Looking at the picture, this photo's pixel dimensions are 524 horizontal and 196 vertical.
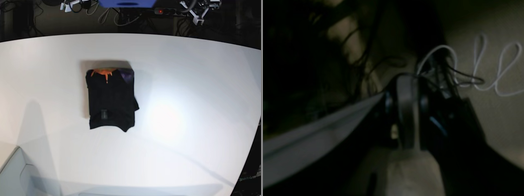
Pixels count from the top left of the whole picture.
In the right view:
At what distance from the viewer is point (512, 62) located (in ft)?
1.867

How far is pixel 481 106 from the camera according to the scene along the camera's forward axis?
0.659 meters

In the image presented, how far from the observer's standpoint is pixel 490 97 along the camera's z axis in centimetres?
63.2

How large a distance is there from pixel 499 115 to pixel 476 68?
0.208 m

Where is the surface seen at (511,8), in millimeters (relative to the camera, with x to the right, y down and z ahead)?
(387, -295, 527)

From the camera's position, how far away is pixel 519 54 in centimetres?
55.3

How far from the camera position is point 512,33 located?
54.8 cm

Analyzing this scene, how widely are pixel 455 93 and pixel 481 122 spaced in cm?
17.0

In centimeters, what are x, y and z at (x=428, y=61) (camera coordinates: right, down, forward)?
(13.3, -14.0, 64.9)

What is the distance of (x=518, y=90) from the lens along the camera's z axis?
581mm

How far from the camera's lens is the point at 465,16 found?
59.9cm

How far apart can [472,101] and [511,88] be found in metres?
0.147

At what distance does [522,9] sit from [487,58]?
0.590 feet

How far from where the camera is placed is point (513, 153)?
2.107 feet

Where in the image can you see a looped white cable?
(499, 75)
